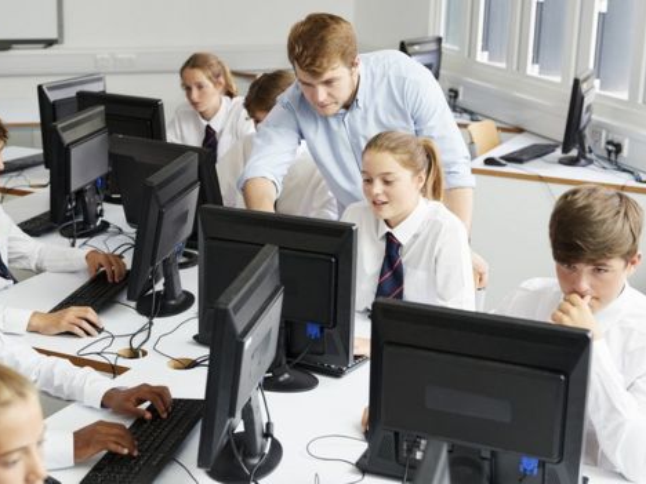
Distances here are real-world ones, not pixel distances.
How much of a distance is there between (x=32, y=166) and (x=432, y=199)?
254 centimetres

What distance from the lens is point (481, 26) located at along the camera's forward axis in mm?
6343

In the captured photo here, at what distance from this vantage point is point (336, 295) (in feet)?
7.43

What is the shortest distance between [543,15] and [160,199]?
12.4ft

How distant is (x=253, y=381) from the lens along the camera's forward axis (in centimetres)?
191

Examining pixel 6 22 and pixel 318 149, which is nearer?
pixel 318 149

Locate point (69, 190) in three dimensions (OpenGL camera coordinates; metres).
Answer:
(-0.87, 0.18, -3.31)

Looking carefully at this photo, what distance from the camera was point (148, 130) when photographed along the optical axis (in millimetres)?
3833

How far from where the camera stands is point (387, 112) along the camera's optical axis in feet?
10.4

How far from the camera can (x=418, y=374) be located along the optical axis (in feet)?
5.91

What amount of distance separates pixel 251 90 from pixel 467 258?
1.46 m

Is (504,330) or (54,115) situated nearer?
(504,330)

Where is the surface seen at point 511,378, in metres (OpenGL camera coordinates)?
(0.33, -0.24, -1.73)

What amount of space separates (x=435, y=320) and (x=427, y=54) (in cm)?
463

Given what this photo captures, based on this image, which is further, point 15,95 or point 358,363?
point 15,95

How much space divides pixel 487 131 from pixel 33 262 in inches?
115

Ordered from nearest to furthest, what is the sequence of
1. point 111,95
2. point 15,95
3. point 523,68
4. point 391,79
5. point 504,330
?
point 504,330 → point 391,79 → point 111,95 → point 523,68 → point 15,95

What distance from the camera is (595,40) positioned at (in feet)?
17.1

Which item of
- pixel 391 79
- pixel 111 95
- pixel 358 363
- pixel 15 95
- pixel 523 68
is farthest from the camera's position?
pixel 15 95

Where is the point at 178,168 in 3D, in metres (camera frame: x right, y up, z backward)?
(-0.41, 0.21, -2.71)

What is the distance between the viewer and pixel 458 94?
21.4 feet

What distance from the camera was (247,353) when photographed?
5.91 ft

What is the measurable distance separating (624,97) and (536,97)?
2.54ft
